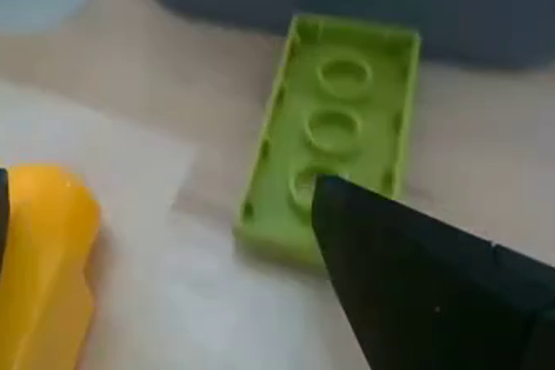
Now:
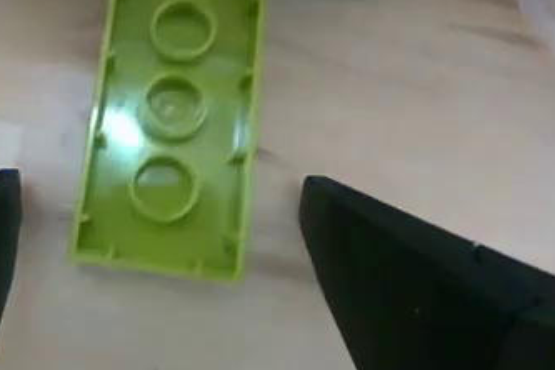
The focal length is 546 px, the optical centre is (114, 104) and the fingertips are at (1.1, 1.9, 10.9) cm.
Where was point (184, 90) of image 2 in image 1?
[344, 126]
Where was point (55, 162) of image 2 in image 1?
[226, 171]
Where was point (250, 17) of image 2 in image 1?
[404, 74]
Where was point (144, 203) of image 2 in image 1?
[300, 197]
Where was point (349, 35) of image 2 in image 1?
[506, 108]
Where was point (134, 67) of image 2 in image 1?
[300, 100]
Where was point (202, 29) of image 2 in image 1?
[361, 80]
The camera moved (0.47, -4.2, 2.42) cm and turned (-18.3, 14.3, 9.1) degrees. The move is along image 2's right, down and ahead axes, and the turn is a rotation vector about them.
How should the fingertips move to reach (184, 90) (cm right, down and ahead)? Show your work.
In image 1: (344, 126)
Lens distortion: small
With the camera's turn undone = (344, 126) rotated by (18.3, -14.3, -9.1) degrees = (189, -74)
Disparity in y = -74 − 90 = -164 px
Pixels from centre = -74 − 104 = -178 px
Depth = (focal length × move down − pixels from centre × move ahead) ÷ disparity = (546 × (-4.2) − (-178) × 2.42) ÷ (-164) = (-2293.2 − (-430.76)) ÷ (-164) = -1862.44 ÷ (-164) = 11.4 cm
Right of the camera = (x − centre x) × depth ÷ focal length = (184 − 114) × 11.4 ÷ 546 = 1.5 cm
Down from the camera = (y − centre y) × depth ÷ focal length = (90 − 104) × 11.4 ÷ 546 = -0.3 cm
From the fingertips = (right, down, depth) − fingertips = (1.5, -0.3, 11.4) − (1.1, 1.9, 10.9) = (0.4, -2.2, 0.5) cm
Would the fingertips close on that exact spot? no
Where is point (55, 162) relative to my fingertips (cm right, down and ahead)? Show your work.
In image 1: (226, 171)
Lens distortion: small
With the camera's turn undone = (226, 171) rotated by (18.3, -14.3, -9.1) degrees = (83, -13)
Disparity in y = -13 − 162 = -175 px
Pixels from centre = -13 − 104 = -117 px
Depth = (focal length × move down − pixels from centre × move ahead) ÷ disparity = (546 × (-4.2) − (-117) × 2.42) ÷ (-175) = (-2293.2 − (-283.14)) ÷ (-175) = -2010.06 ÷ (-175) = 11.5 cm
Right of the camera = (x − centre x) × depth ÷ focal length = (55 − 114) × 11.5 ÷ 546 = -1.2 cm
Down from the camera = (y − centre y) × depth ÷ focal length = (162 − 104) × 11.5 ÷ 546 = 1.2 cm
From the fingertips = (right, down, depth) − fingertips = (-1.2, 1.2, 11.5) − (1.1, 1.9, 10.9) = (-2.3, -0.7, 0.6) cm
Would the fingertips close on that exact spot? maybe
